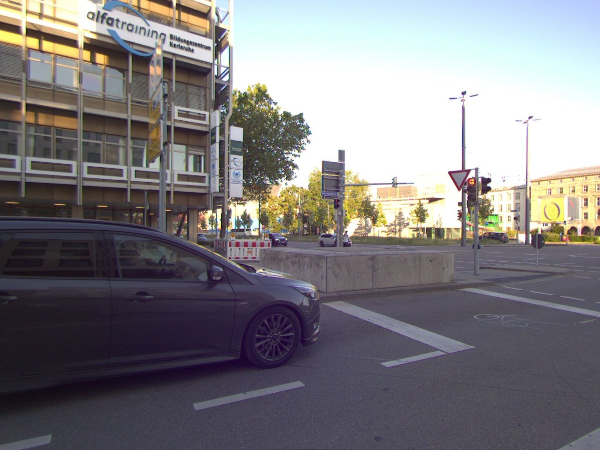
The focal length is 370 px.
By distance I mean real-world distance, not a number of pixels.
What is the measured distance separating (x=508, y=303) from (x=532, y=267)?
7461 mm

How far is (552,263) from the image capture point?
15.3m

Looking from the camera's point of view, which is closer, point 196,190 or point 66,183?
point 66,183

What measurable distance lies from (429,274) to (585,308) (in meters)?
3.14

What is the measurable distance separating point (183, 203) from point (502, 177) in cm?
3389

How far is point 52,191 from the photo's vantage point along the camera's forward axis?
844 inches

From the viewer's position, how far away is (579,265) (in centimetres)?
1446

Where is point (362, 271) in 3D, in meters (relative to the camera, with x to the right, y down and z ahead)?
(1.36, 0.98, 8.05)

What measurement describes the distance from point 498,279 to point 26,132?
24.3 meters

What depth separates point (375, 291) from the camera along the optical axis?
7.86m

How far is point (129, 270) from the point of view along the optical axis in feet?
13.0

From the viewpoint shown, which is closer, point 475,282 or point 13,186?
point 475,282

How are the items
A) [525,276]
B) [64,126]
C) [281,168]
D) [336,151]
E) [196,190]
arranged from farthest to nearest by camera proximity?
[281,168] → [336,151] → [196,190] → [64,126] → [525,276]

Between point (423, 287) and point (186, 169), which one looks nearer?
point (423, 287)

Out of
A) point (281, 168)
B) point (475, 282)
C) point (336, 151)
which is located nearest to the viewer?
point (475, 282)

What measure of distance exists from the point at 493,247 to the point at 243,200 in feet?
108

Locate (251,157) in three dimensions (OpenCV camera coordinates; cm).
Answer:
(-477, -638, 3666)

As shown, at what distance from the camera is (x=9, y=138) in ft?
83.2

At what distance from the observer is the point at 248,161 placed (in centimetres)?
3507

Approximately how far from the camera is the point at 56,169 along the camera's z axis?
20.7m

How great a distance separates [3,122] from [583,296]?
27.4 metres

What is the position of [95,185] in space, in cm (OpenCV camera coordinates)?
(-1225, -225, 2257)

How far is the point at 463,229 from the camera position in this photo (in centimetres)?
3593
